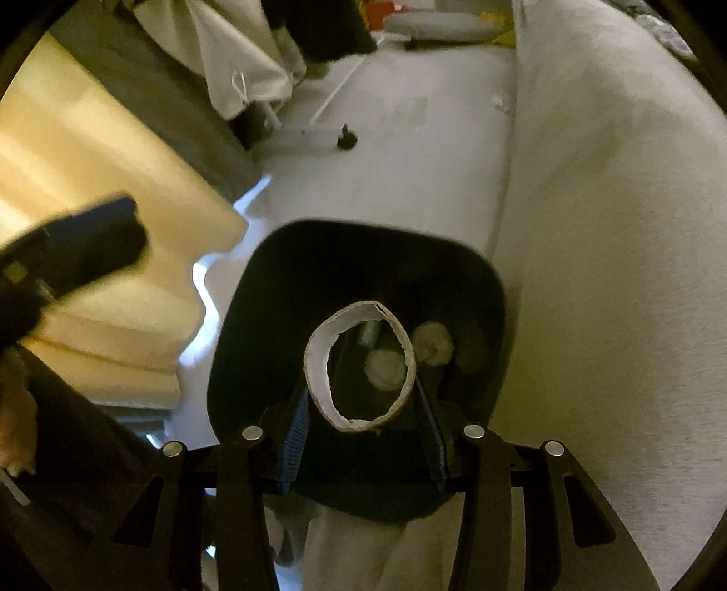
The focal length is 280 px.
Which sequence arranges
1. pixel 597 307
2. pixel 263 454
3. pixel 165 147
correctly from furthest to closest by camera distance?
pixel 165 147 > pixel 597 307 > pixel 263 454

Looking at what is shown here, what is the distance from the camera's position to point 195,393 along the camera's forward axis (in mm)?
549

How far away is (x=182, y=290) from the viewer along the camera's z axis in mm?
517

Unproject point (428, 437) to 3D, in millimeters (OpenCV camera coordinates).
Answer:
(22, 43, 83)

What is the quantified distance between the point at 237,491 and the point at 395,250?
0.697ft

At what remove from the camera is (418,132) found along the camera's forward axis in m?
0.58

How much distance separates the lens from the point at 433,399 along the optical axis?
0.09m

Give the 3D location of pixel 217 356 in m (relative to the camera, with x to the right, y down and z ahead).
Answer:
(-0.127, 0.044, 0.218)

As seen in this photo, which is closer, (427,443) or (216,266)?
(427,443)

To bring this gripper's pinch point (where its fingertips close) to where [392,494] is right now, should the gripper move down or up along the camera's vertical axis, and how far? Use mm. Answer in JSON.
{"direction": "down", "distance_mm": 104}

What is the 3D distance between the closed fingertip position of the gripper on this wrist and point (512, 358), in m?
0.10

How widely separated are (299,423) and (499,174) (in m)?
0.62

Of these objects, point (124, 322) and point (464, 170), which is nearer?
point (124, 322)

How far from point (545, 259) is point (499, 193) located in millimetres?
428

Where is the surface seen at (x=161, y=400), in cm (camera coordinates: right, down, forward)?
(-44.9, 21.1, 47.7)

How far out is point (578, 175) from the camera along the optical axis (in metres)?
0.12

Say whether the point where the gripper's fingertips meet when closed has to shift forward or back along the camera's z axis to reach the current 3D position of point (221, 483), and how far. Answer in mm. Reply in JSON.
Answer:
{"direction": "back", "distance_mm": 78}

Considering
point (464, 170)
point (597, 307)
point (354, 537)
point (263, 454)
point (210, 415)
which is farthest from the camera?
point (464, 170)

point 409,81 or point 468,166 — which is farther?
point 409,81

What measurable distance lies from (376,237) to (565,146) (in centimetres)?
18.0

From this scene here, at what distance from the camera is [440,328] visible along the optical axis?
1.332 feet

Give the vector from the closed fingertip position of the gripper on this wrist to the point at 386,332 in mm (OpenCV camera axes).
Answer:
(38, 7, 324)

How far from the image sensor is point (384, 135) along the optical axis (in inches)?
23.64

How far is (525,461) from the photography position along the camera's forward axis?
0.06m

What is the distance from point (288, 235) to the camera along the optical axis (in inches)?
9.47

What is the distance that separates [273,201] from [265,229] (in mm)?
78

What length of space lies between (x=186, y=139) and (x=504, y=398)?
62.4cm
